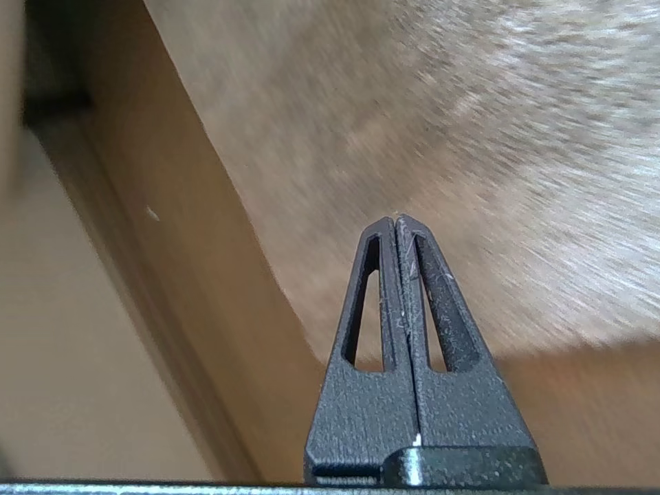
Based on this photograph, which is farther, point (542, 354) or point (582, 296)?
point (542, 354)

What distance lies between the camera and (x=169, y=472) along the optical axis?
778mm

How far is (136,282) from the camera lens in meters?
0.81

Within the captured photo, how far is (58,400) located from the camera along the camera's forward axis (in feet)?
2.34

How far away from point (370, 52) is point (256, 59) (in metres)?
0.13

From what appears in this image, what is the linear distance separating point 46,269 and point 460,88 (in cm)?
73.7

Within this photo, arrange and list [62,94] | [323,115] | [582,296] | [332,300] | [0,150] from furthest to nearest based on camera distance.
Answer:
[62,94], [0,150], [332,300], [323,115], [582,296]

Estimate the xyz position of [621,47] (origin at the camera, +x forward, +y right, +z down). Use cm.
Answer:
(19.3, 13.3, -9.2)

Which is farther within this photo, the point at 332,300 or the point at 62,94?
the point at 62,94

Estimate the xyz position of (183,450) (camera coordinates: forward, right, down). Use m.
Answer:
(0.791, -0.257, 0.357)

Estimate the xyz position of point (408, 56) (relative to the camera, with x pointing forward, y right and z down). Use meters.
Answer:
(0.277, 0.050, -0.121)

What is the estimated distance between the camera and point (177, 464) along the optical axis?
78.1cm

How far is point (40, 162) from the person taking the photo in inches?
30.69

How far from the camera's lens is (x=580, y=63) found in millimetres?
208

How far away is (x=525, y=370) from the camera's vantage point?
0.31 metres

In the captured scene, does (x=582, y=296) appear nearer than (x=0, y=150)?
Yes

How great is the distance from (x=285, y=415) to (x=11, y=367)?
1.375ft

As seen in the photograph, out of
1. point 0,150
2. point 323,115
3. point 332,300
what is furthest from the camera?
point 0,150

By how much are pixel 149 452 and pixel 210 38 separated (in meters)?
0.67

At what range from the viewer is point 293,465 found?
714 mm

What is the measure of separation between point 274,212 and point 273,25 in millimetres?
172

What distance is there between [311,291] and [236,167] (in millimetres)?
153

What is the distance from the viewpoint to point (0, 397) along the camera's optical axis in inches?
26.63
